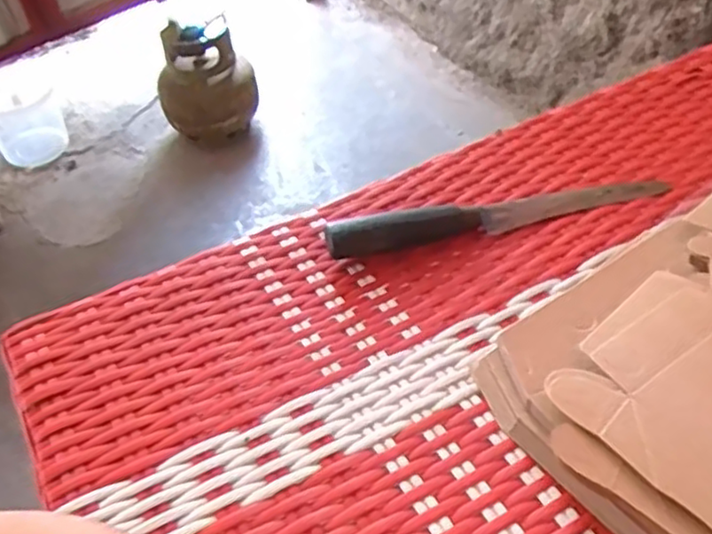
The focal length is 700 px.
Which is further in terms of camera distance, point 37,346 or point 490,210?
point 490,210

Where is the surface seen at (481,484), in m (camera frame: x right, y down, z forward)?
(0.065, 0.113, 0.368)

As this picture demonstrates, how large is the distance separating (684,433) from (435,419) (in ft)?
0.411

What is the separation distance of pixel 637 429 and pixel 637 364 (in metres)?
0.042

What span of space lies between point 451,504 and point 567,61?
151.7cm

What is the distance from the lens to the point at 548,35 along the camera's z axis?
1728 millimetres

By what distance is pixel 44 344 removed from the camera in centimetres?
43.3

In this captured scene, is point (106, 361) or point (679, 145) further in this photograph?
point (679, 145)

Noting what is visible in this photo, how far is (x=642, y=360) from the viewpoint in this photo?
37.8 centimetres

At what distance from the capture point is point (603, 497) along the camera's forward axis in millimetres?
338

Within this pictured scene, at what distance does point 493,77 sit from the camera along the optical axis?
1.940 meters

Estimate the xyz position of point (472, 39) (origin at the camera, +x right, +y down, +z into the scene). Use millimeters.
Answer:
(320, -628, 1942)

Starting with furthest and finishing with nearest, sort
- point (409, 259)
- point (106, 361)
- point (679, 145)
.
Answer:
point (679, 145)
point (409, 259)
point (106, 361)

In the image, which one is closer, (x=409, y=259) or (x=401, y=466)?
(x=401, y=466)

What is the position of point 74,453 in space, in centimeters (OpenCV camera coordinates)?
(-15.5, 10.2, 38.0)

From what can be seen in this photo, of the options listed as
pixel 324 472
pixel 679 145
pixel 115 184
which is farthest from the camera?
pixel 115 184

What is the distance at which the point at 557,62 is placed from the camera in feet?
5.616

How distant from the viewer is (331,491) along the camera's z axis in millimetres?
365

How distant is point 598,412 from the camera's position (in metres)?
0.357

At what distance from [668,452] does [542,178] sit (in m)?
0.249

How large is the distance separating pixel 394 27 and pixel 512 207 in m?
1.913

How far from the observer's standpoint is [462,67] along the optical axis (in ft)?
6.626

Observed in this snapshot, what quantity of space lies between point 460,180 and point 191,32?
1.387 meters
